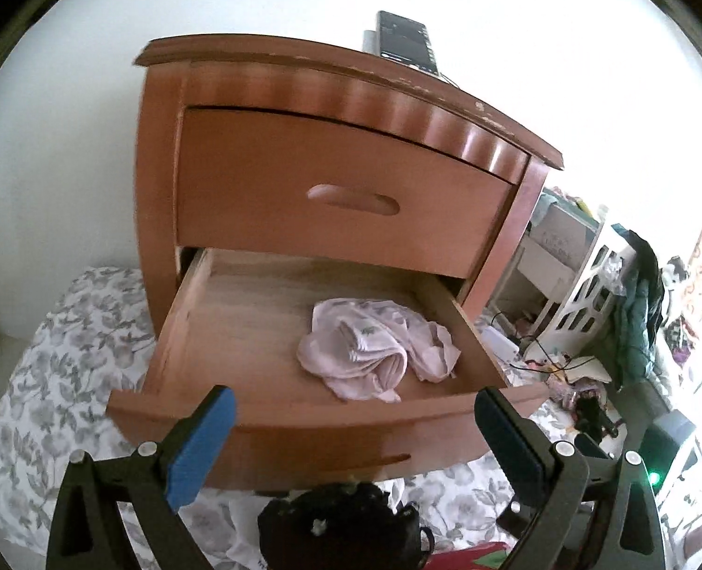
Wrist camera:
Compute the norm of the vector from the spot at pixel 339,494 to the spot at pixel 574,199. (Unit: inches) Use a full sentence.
The spot at pixel 574,199 lies at a distance from the spot at pixel 339,494 of about 35.1in.

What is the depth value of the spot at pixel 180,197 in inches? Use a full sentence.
The scene depth at the spot at pixel 180,197 is 9.6in.

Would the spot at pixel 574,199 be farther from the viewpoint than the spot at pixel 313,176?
Yes

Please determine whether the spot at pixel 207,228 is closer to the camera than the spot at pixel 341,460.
No

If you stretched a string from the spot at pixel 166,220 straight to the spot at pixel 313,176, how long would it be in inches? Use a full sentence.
A straight line from the spot at pixel 166,220 to the spot at pixel 313,176 would be 6.3in long.

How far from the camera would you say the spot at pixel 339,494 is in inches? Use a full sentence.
The spot at pixel 339,494 lies at roughly 8.3in from the camera.

